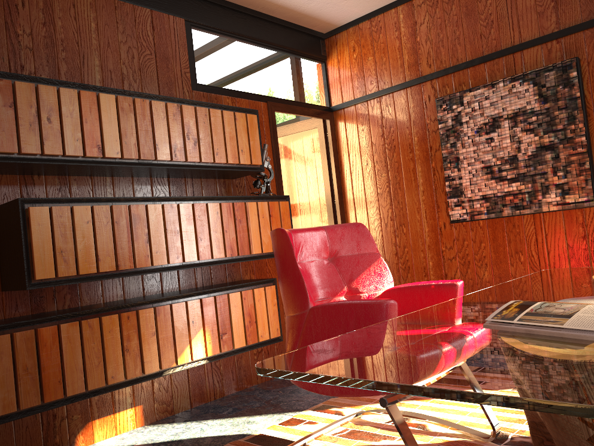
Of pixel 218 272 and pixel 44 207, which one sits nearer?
pixel 44 207

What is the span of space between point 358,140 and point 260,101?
0.88 metres

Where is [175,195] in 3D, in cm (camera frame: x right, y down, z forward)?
(-72, -17, 318)

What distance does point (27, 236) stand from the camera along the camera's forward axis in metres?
2.27

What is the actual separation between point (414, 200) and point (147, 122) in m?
2.03

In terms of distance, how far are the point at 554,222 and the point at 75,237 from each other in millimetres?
2704

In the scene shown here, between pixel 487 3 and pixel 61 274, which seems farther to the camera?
pixel 487 3

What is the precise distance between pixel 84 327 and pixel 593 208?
2820mm

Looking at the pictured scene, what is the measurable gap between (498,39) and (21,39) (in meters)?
2.78

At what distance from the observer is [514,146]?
10.9 ft

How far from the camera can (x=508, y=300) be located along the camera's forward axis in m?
1.64

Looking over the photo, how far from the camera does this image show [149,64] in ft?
10.3

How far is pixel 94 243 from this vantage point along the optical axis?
2477 millimetres

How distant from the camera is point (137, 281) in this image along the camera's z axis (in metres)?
2.93

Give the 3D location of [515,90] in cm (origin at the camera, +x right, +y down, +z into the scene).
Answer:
(135, -82, 329)

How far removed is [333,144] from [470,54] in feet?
4.12

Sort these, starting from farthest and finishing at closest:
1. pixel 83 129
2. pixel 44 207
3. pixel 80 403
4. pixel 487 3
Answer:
pixel 487 3 > pixel 80 403 > pixel 83 129 > pixel 44 207

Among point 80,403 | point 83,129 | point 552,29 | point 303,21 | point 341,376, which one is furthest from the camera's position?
point 303,21

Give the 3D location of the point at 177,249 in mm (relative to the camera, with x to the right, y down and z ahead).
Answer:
(-622, 139, 2770)

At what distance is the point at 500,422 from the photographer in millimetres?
2321

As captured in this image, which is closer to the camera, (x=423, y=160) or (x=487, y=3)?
(x=487, y=3)

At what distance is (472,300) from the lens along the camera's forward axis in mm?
1725

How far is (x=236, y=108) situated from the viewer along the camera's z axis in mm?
3207
